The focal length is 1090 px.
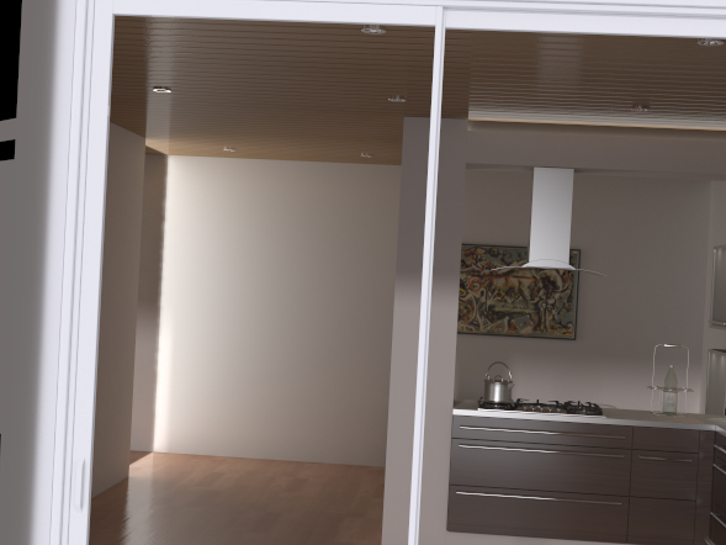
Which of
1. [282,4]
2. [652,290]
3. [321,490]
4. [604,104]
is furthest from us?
[652,290]

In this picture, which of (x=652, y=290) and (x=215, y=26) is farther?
(x=652, y=290)

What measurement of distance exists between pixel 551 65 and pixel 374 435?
539cm

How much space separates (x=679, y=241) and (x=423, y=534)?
4123 mm

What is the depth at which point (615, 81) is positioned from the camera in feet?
17.5

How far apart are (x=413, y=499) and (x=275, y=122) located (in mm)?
4450

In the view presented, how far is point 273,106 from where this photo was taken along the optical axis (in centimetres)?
671

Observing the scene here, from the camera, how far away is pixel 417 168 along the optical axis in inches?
269

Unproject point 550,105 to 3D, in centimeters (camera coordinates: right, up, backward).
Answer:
(105, 93, -611)

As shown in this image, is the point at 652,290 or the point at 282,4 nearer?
the point at 282,4

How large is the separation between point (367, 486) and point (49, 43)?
5.96m

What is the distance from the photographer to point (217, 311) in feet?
32.5

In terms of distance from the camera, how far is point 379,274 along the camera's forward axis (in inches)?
385

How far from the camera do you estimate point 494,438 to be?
669 cm

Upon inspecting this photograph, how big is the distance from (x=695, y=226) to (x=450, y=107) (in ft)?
13.1

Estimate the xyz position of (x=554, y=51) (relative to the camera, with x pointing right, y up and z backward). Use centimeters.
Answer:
(82, 95, -470)

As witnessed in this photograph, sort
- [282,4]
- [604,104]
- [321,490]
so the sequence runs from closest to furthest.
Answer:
[282,4]
[604,104]
[321,490]

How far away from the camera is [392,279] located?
978 centimetres

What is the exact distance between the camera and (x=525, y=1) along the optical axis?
3371mm

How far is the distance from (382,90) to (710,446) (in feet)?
9.60

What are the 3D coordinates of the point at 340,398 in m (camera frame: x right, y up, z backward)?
(-0.20, -1.14, -9.81)

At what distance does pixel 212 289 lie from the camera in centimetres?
992
